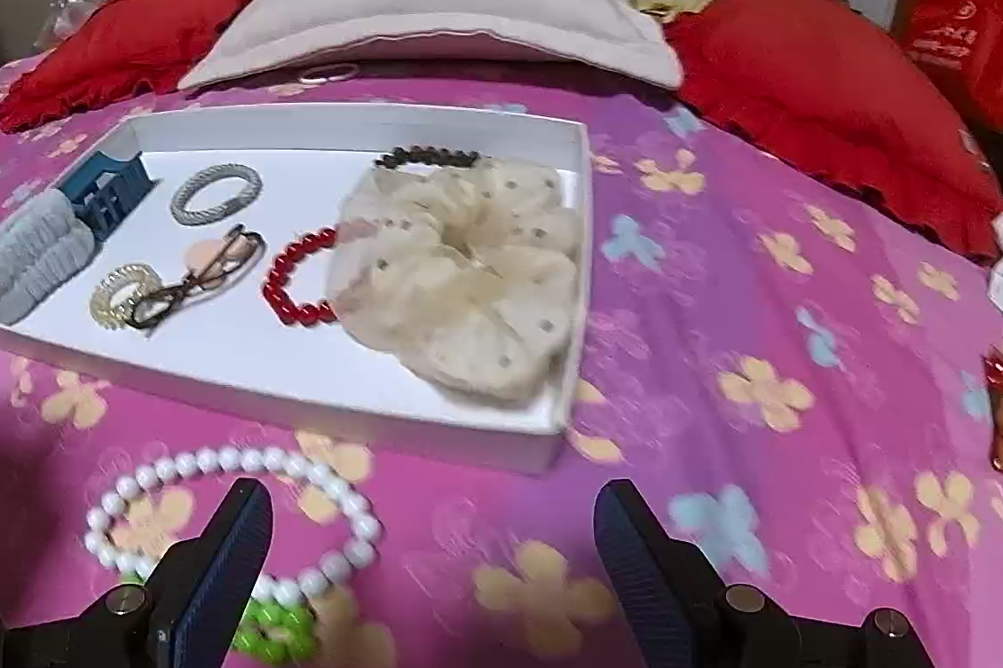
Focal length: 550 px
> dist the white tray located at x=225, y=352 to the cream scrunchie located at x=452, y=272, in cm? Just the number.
10.8
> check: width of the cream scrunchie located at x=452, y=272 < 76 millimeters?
nope
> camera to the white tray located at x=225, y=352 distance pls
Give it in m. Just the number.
0.236
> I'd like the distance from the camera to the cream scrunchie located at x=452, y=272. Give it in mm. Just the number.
215
